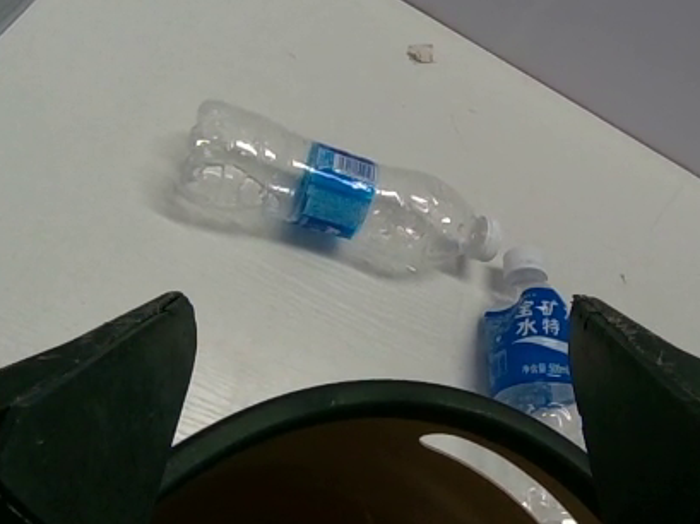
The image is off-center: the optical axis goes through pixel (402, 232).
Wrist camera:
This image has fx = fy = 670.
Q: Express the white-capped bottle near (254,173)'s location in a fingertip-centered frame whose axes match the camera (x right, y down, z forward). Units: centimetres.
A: (-9.0, -5.4, 28.2)
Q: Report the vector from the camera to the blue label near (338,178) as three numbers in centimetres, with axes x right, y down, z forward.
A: (-4.2, -3.4, 43.2)
